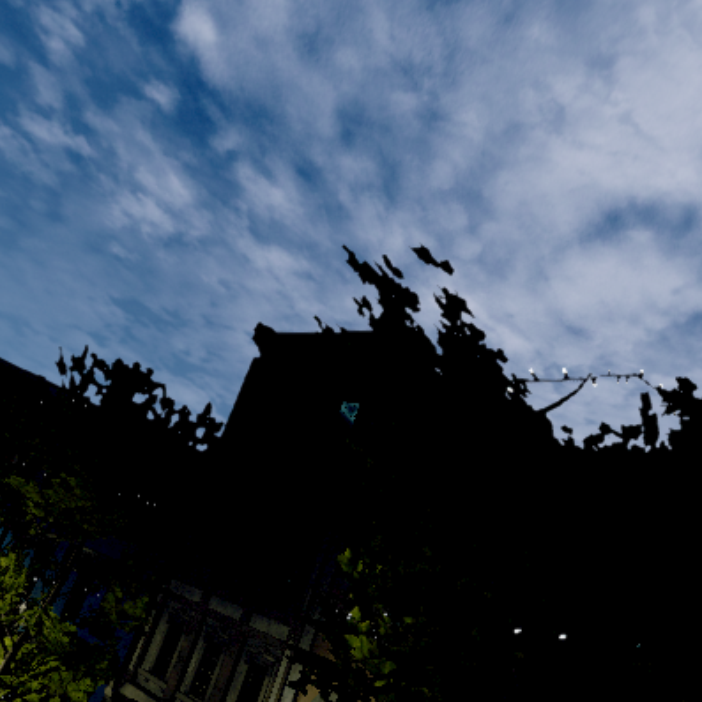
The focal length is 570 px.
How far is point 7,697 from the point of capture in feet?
38.8

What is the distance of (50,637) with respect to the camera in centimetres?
1107

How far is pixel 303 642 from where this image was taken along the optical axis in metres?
11.8

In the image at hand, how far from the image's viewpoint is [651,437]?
6.41 metres

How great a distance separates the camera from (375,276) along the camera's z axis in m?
3.47

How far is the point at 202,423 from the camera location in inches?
637

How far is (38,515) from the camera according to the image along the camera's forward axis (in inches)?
506

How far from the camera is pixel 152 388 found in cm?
1313
